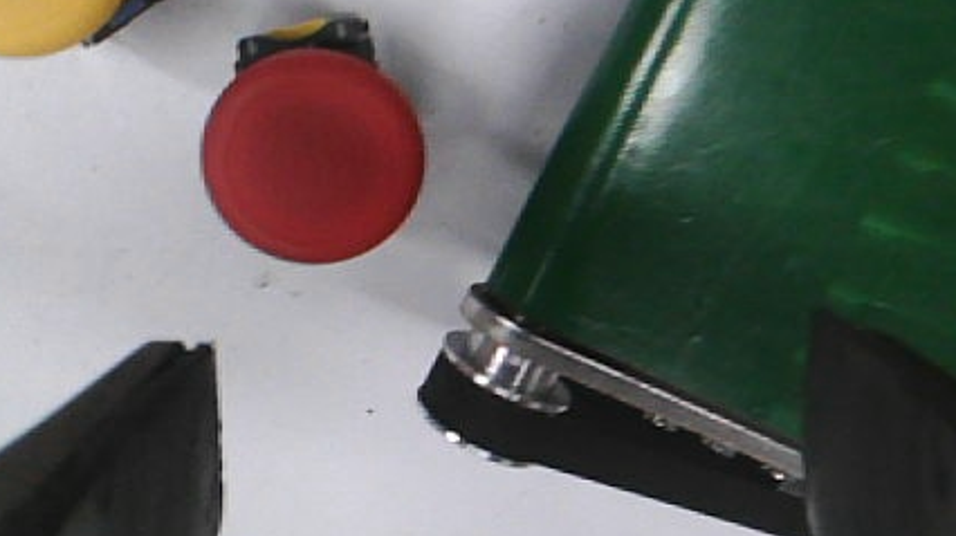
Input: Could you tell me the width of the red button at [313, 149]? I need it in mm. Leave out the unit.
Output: 38
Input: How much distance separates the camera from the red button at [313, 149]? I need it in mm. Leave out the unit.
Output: 192
